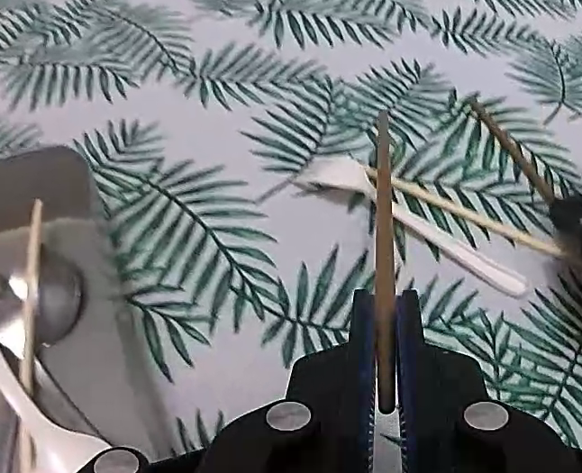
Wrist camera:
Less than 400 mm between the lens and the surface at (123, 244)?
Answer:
yes
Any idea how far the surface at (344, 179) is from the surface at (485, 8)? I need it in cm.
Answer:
approximately 27.1 cm
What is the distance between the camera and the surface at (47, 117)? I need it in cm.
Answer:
approximately 36.2 cm
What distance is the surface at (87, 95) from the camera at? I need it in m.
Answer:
approximately 0.375 m
